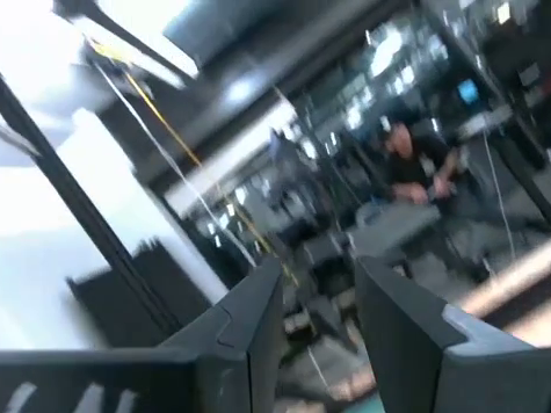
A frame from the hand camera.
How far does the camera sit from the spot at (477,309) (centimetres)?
77.6
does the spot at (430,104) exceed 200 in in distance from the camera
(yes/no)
No
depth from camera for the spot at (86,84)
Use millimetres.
3349
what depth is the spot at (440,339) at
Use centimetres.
6.1
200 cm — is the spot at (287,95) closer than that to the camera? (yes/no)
No
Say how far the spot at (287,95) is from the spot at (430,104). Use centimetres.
135.1
